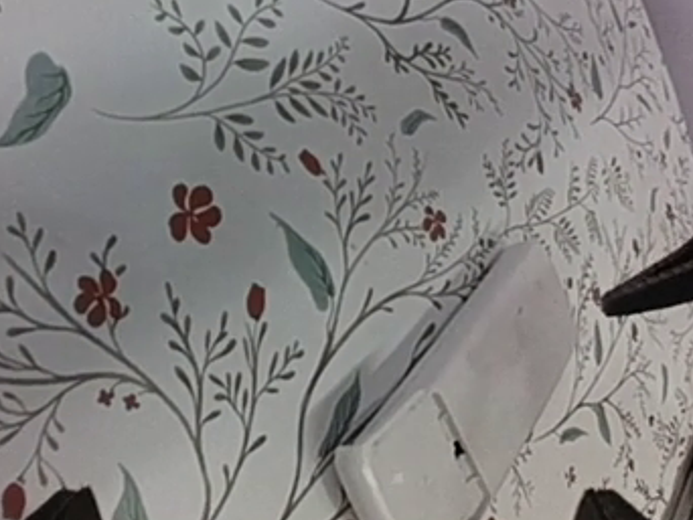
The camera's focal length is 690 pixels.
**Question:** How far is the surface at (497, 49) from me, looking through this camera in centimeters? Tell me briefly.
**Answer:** 31.5 centimeters from the camera.

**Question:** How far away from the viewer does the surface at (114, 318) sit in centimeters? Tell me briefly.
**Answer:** Close to 15.4 centimeters.

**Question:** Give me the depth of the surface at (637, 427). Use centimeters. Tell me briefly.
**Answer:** I'd estimate 36.8 centimeters.

